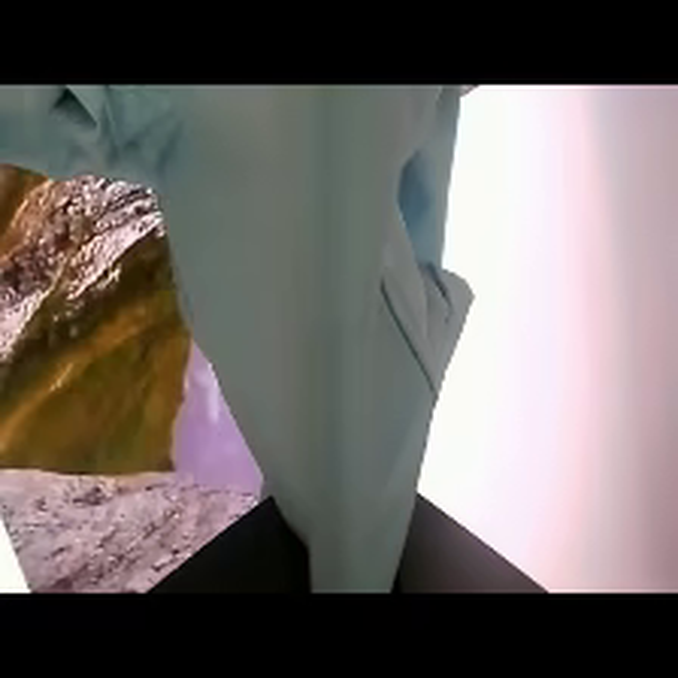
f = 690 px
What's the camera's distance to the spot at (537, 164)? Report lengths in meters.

0.439 m from the camera.

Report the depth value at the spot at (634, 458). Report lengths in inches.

Roughly 19.3 in.

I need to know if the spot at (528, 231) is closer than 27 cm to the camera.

No.

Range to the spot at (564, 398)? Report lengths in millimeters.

I'd say 477 mm.

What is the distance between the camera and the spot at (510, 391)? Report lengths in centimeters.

It's roughly 47.2 cm from the lens.

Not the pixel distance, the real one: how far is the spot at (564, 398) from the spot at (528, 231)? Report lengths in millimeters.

About 117 mm apart.

